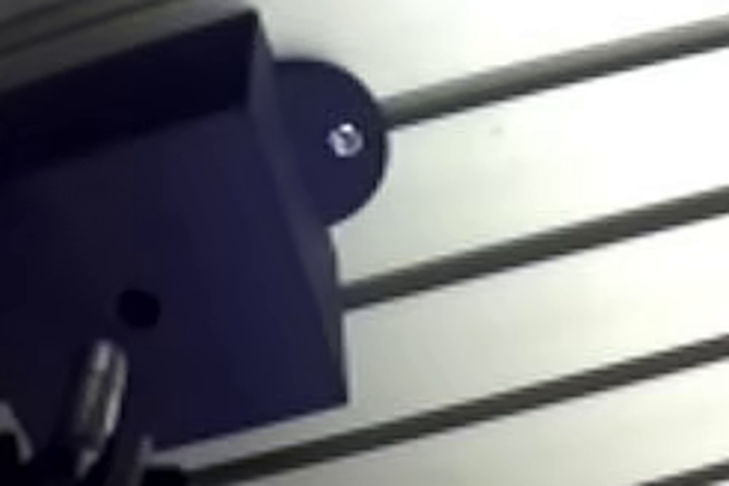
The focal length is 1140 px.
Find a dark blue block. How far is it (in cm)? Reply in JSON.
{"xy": [120, 217], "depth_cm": 23.0}
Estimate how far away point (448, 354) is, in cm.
33.1
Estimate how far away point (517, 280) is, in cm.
31.7
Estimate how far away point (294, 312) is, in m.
0.242
